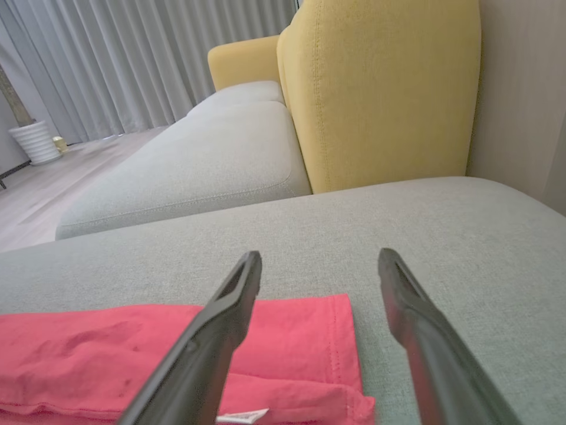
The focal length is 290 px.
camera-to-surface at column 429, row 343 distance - 7cm
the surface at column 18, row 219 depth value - 180cm
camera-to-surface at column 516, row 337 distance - 18cm
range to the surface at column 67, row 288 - 33cm
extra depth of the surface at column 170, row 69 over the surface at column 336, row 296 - 325cm
